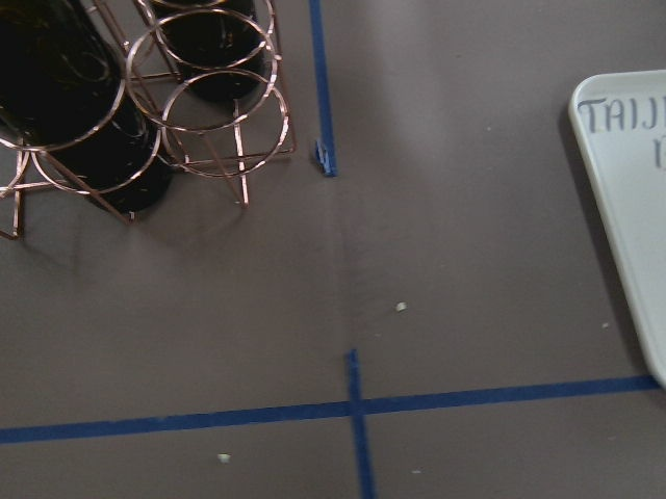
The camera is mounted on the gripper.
Q: distance from camera to the surface at <623, 439>? (Unit: inches) Return JSON.
A: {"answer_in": 12.9}
Q: distance from camera to the surface at <387, 163>? (Unit: inches) Return JSON.
A: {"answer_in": 15.3}
Q: distance from camera to the surface at <244, 240>? (Unit: inches) Return JSON.
A: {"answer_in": 14.5}
Q: distance from camera to the surface at <37, 469>? (Unit: inches) Return JSON.
A: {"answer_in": 12.7}
Q: distance from camera to the surface at <588, 228>? (Unit: inches) Return JSON.
A: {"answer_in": 14.6}
